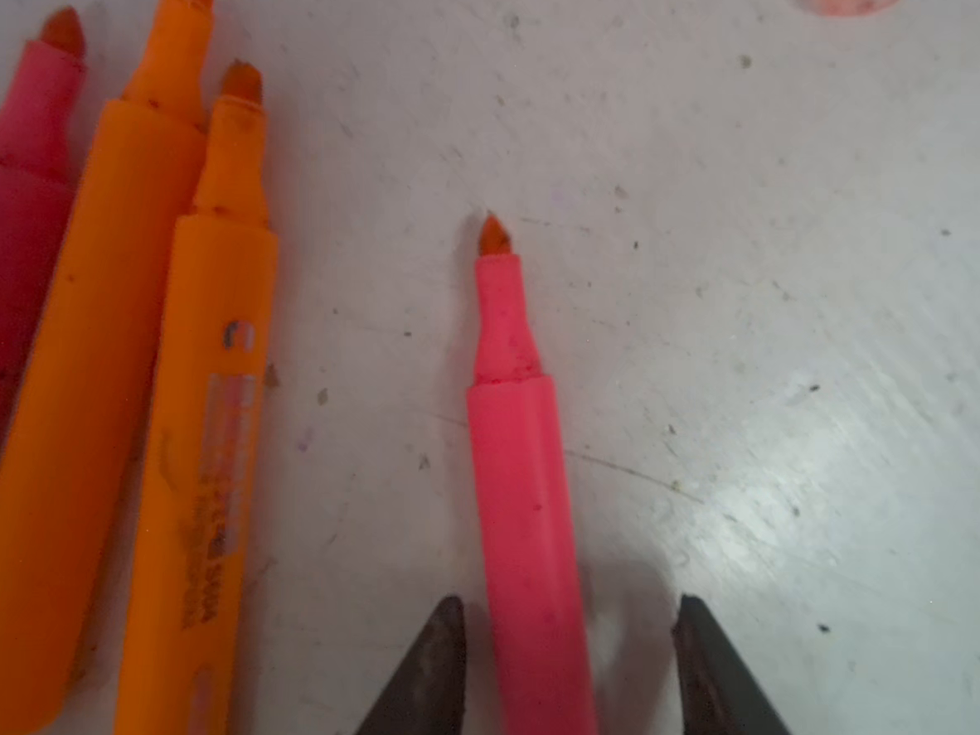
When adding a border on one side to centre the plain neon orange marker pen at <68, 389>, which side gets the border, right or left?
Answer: Left
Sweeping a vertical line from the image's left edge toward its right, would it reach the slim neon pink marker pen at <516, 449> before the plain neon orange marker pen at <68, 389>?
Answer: No
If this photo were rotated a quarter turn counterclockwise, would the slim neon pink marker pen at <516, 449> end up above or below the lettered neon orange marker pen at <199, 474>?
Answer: Above
